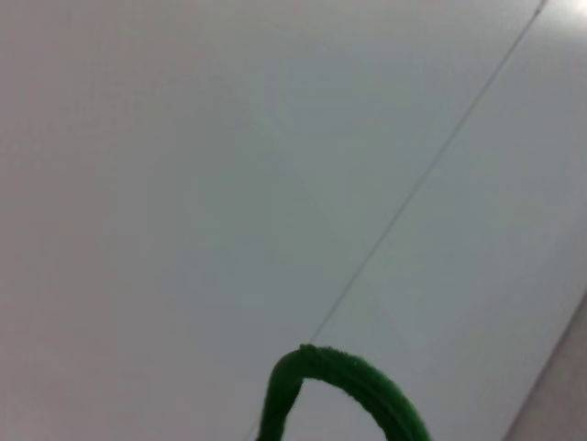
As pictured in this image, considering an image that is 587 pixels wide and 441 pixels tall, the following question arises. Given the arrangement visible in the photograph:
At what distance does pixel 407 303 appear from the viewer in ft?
1.95

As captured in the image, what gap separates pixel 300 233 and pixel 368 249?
9.6 centimetres

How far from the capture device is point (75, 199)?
12.30 inches

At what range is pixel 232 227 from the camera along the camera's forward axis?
0.39m

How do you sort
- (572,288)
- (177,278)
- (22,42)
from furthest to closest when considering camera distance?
(572,288) → (177,278) → (22,42)

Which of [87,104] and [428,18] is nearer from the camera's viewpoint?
[87,104]

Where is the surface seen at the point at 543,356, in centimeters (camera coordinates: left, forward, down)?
(-45.6, 100.5, 23.9)

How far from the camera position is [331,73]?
415mm

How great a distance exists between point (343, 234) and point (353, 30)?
167mm

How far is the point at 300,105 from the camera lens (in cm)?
40.3

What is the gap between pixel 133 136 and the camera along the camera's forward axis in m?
0.32

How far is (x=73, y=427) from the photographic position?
1.169ft

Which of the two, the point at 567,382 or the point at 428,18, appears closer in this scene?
the point at 428,18

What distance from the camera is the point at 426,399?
0.69 m

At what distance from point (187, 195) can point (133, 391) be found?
5.45 inches

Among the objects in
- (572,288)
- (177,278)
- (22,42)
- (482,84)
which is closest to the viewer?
(22,42)

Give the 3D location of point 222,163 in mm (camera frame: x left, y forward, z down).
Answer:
(43, 371, -40)

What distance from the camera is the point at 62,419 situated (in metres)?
0.35

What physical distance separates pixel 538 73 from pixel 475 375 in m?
0.41

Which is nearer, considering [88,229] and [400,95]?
[88,229]

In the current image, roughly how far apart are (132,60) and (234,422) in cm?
29.8

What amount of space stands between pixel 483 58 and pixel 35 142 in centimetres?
43.6

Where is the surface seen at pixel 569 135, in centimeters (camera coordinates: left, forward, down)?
(-39.0, 78.1, -12.1)
